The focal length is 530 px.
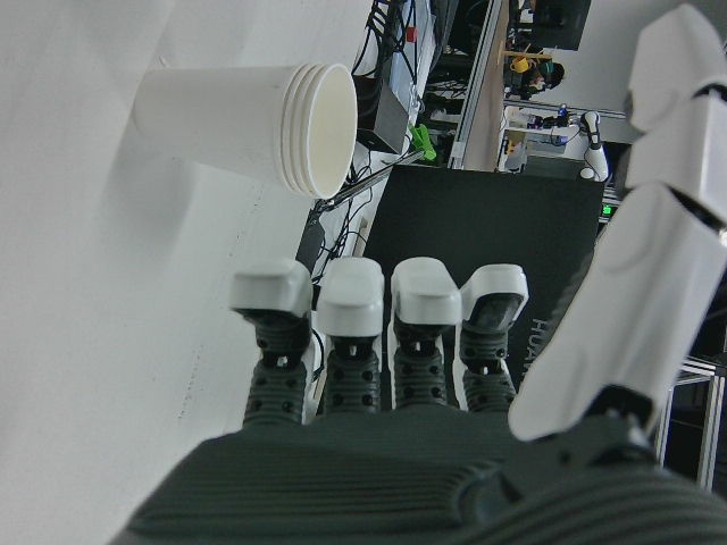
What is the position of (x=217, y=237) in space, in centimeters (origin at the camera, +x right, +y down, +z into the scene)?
(-12.5, -3.3, 44.6)

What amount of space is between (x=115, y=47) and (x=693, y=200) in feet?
1.045

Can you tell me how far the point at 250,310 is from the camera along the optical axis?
14.1 centimetres

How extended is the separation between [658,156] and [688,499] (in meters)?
0.054

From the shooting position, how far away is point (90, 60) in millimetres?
289

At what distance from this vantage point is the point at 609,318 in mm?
81

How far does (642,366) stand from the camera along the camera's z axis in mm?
78

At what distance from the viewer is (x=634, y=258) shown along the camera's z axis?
8.2cm

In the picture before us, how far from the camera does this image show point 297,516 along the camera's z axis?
76 mm

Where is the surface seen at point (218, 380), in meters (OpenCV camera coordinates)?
(-0.137, 0.098, 0.495)

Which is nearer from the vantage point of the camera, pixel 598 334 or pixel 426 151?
pixel 598 334

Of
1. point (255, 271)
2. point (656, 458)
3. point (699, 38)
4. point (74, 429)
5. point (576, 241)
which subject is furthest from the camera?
point (576, 241)

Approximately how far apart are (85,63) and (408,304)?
0.783 feet

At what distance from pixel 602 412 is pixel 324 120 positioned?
0.927 ft

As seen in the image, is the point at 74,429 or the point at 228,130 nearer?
the point at 228,130

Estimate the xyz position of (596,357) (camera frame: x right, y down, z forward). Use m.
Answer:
(0.035, 0.012, 0.080)

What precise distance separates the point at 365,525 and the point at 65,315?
29.3 cm

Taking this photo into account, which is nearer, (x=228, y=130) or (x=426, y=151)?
(x=228, y=130)

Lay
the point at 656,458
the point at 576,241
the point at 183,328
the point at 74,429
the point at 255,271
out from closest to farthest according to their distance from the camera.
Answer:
1. the point at 656,458
2. the point at 255,271
3. the point at 74,429
4. the point at 183,328
5. the point at 576,241

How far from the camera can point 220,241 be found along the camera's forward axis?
451 millimetres

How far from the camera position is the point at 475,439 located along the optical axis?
90 mm

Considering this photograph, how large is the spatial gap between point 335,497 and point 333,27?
23.35 inches

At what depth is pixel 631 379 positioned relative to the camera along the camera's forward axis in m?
0.078
